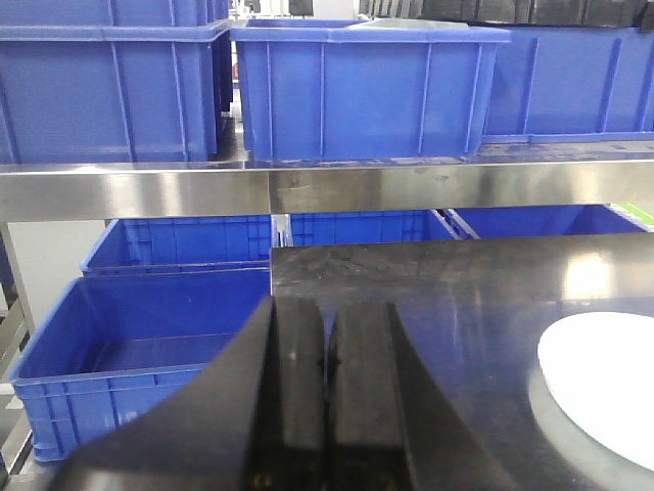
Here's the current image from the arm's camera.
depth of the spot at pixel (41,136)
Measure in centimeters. 61.1 cm
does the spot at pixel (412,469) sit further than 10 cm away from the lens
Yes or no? No
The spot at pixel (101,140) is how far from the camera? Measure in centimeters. 62.0 cm
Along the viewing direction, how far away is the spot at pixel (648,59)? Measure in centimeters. 76.1 cm
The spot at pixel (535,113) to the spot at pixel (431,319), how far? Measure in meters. 0.458 m
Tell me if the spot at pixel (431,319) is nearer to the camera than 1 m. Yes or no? Yes
